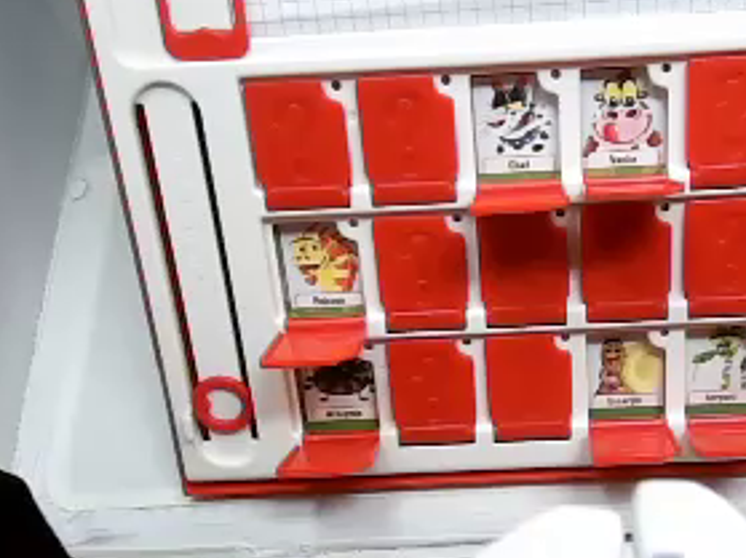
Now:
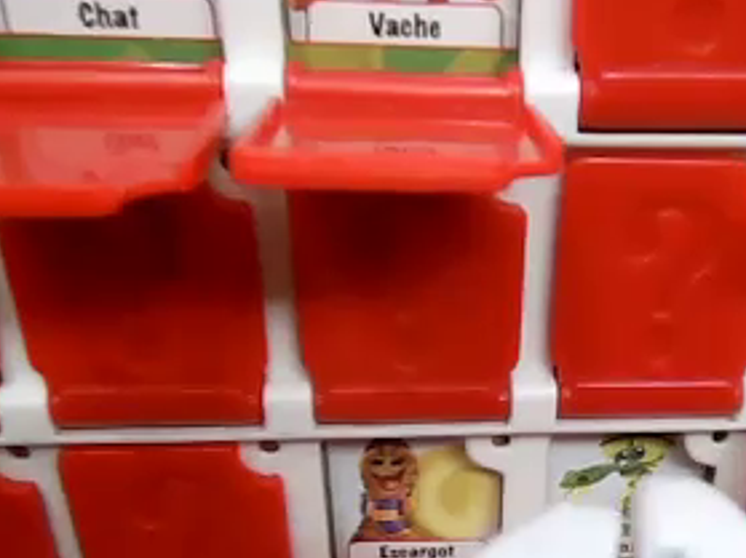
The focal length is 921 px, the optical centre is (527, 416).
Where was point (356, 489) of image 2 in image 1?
[599, 366]
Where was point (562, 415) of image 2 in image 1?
[690, 315]
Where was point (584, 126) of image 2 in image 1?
[692, 187]
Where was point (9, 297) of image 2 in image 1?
[476, 270]
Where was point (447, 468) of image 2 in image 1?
[639, 353]
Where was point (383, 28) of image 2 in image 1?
[616, 160]
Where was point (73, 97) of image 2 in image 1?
[511, 191]
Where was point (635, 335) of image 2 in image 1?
[720, 275]
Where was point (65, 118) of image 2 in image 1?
[513, 196]
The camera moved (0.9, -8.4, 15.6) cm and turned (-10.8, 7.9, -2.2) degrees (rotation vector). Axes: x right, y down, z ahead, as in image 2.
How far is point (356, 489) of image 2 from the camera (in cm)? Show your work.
Same point in image 1: (599, 366)
Lens distortion: small
Without the rotation = (599, 366) rotated by (10.8, -7.9, 2.2) degrees = (477, 188)
Parallax in y = 188 − 489 = -301 px
Pixels from centre = 188 − 416 = -228 px
Depth = (focal length × move down − pixels from centre × move ahead) ÷ parallax = (921 × (-8.4) − (-228) × 15.6) ÷ (-301) = (-7736.4 − (-3556.8)) ÷ (-301) = -4179.6 ÷ (-301) = 13.9 cm
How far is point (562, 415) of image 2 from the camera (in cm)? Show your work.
Same point in image 1: (690, 315)
Lens distortion: small
Without the rotation = (690, 315) rotated by (10.8, -7.9, 2.2) degrees = (572, 140)
Parallax in y = 140 − 415 = -275 px
Pixels from centre = 140 − 416 = -276 px
Depth = (focal length × move down − pixels from centre × move ahead) ÷ parallax = (921 × (-8.4) − (-276) × 15.6) ÷ (-275) = (-7736.4 − (-4305.6)) ÷ (-275) = -3430.8 ÷ (-275) = 12.5 cm
